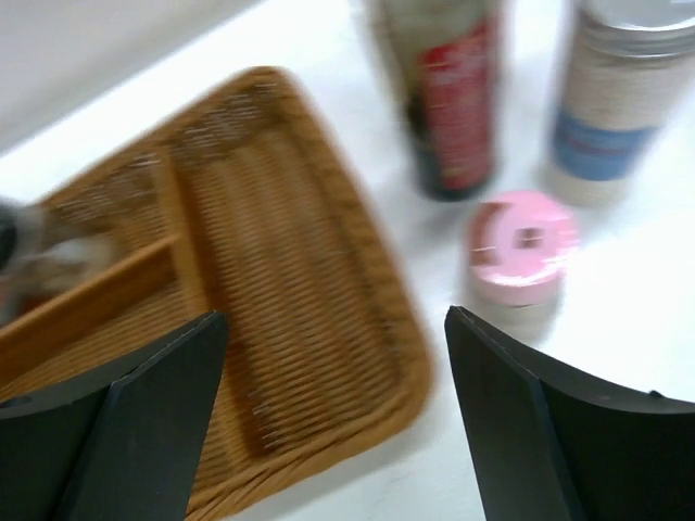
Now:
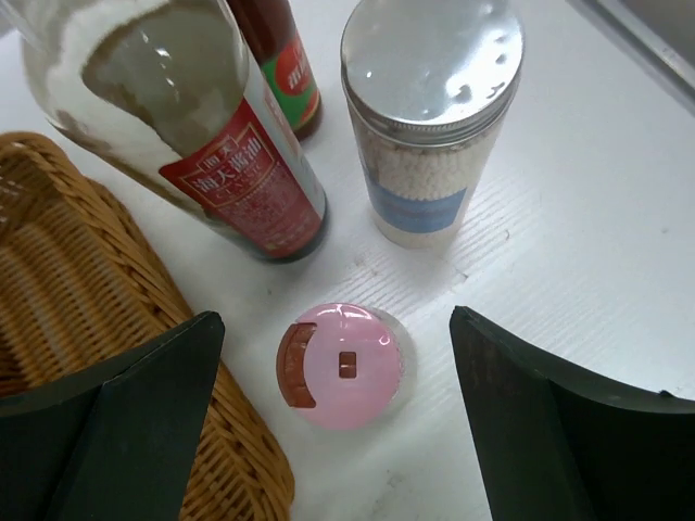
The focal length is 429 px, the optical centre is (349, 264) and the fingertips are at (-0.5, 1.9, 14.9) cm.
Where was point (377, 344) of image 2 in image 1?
[560, 228]
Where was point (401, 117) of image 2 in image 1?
[623, 26]
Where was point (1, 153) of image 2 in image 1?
[247, 83]
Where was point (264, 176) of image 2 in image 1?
[473, 92]
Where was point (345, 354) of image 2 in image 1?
[532, 230]
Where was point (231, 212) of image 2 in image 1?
[438, 117]
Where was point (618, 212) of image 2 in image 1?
out of view
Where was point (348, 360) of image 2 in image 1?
[537, 234]
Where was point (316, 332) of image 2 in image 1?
[513, 209]
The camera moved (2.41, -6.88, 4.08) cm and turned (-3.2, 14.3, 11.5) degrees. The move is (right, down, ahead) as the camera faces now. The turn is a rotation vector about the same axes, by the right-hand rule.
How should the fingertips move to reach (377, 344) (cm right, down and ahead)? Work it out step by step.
Same point in image 1: (560, 228)
Lens distortion: small
With the camera's turn undone = (560, 228) rotated by (3.2, -14.3, -11.5) degrees = (429, 179)
Parallax in y = 179 - 344 = -165 px
Pixels from centre = 179 - 264 = -85 px
Depth = (focal length * move down - pixels from centre * move ahead) / parallax = (429 * (-6.88) - (-85) * 4.08) / (-165) = (-2951.52 - (-346.8)) / (-165) = -2604.72 / (-165) = 15.8 cm
Right of the camera = (x - centre x) * depth / focal length = (377 - 349) * 15.8 / 429 = 1.0 cm
Down from the camera = (y - centre y) * depth / focal length = (344 - 264) * 15.8 / 429 = 2.9 cm
From the fingertips = (right, down, depth) - fingertips = (1.0, 2.9, 15.8) - (-0.5, 1.9, 14.9) = (1.5, 1.0, 0.9) cm
Between the fingers? maybe
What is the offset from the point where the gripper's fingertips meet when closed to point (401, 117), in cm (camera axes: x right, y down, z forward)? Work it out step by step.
Same point in image 1: (623, 26)
Lens distortion: small
With the camera's turn undone = (623, 26) rotated by (3.2, -14.3, -11.5) degrees = (449, -16)
Parallax in y = -16 - 117 = -133 px
Pixels from centre = -16 - 264 = -280 px
Depth = (focal length * move down - pixels from centre * move ahead) / parallax = (429 * (-6.88) - (-280) * 4.08) / (-133) = (-2951.52 - (-1142.4)) / (-133) = -1809.12 / (-133) = 13.6 cm
Right of the camera = (x - centre x) * depth / focal length = (401 - 349) * 13.6 / 429 = 1.6 cm
Down from the camera = (y - centre y) * depth / focal length = (117 - 264) * 13.6 / 429 = -4.7 cm
From the fingertips = (right, down, depth) - fingertips = (1.6, -4.7, 13.6) - (-0.5, 1.9, 14.9) = (2.1, -6.6, -1.3) cm
Between the fingers? no
